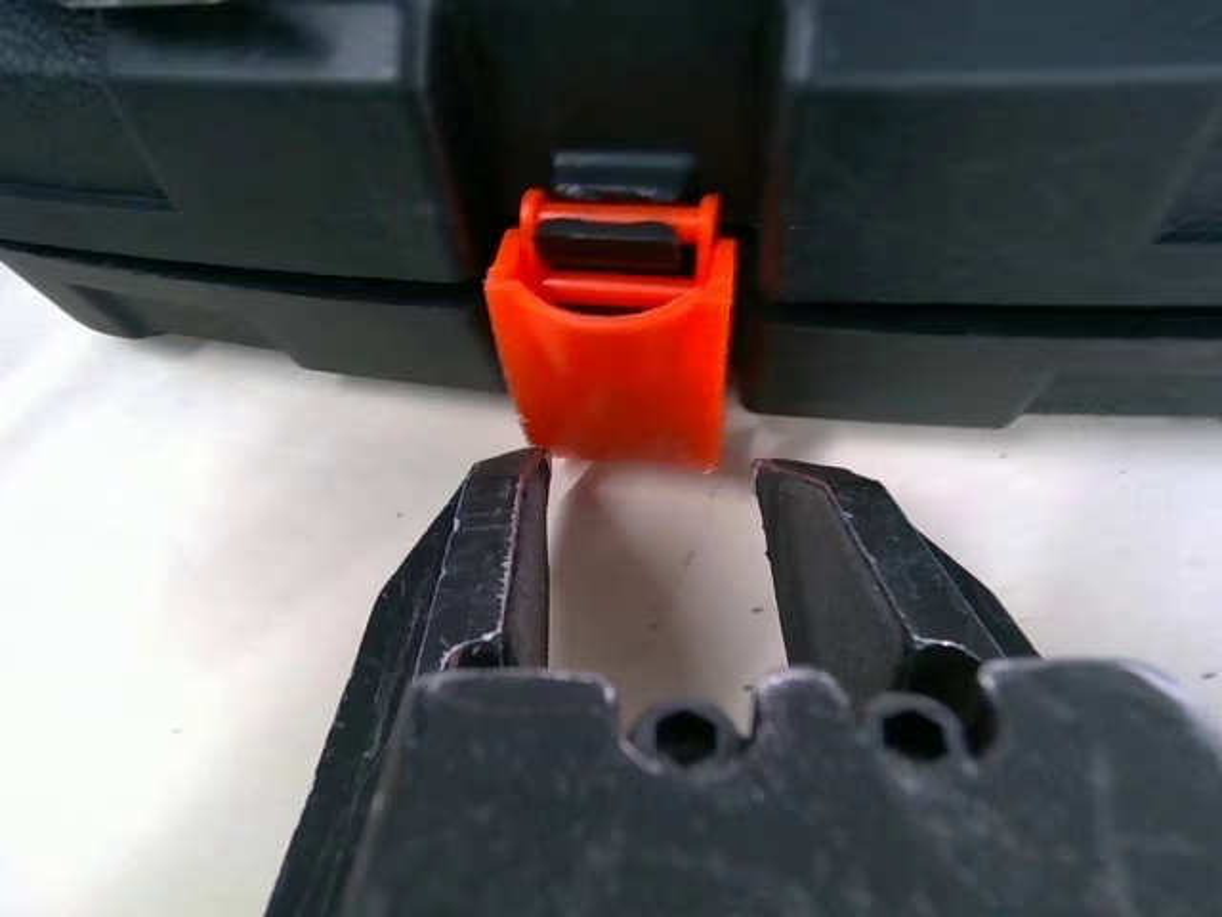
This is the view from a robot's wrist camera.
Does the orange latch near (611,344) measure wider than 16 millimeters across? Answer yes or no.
Yes

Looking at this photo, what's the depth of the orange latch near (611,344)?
83 millimeters, roughly.

